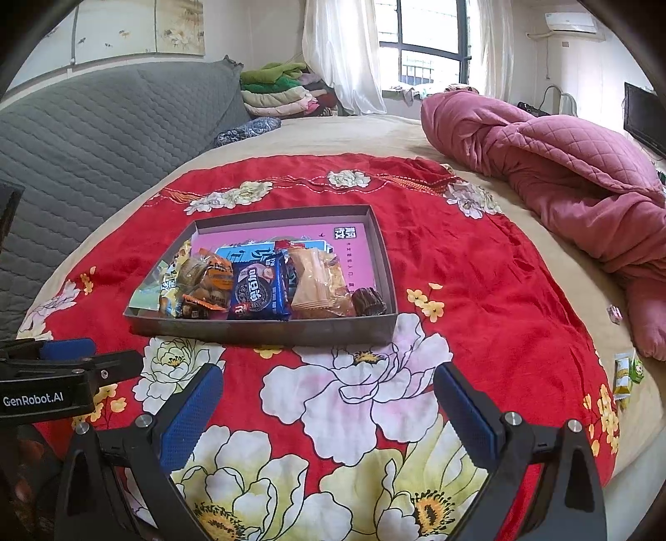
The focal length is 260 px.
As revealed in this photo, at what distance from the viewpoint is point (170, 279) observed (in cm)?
25.7

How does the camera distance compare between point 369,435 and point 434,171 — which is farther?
point 434,171

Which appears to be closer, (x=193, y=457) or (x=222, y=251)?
(x=193, y=457)

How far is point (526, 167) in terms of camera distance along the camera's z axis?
45.5 centimetres

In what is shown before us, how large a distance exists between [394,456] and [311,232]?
31.1cm

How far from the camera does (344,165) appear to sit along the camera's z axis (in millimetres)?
586

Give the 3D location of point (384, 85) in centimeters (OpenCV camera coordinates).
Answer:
(61.0, -229.5, 210.8)

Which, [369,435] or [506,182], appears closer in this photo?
[369,435]

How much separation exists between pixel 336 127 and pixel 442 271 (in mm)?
1127

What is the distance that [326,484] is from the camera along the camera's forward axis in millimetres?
136

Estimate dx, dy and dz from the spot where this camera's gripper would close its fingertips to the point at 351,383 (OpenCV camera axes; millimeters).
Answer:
(17, 38, 70)

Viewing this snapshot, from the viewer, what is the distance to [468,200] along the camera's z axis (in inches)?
17.22

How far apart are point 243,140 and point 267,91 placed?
0.759 m

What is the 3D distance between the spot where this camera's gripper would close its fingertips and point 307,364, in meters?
0.095

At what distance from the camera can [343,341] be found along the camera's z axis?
0.754 feet

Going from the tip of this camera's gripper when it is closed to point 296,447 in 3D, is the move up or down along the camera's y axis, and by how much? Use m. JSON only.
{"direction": "down", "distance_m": 0.076}

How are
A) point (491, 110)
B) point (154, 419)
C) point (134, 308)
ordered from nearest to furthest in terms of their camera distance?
point (154, 419) → point (134, 308) → point (491, 110)

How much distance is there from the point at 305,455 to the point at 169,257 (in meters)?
0.323

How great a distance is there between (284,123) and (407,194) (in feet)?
4.331

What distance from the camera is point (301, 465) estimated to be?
0.148 meters

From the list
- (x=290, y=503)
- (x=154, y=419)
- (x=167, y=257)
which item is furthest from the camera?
(x=167, y=257)

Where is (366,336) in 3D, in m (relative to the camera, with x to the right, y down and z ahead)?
(0.033, 0.040, 0.225)

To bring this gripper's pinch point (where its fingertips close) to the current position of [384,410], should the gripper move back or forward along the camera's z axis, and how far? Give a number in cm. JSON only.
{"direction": "forward", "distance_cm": 4.8}

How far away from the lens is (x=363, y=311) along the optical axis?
0.224 metres

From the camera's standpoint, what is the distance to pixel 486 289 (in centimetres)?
27.3

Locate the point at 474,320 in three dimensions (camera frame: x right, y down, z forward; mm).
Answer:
(153, 30, 239)

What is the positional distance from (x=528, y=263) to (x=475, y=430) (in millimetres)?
337
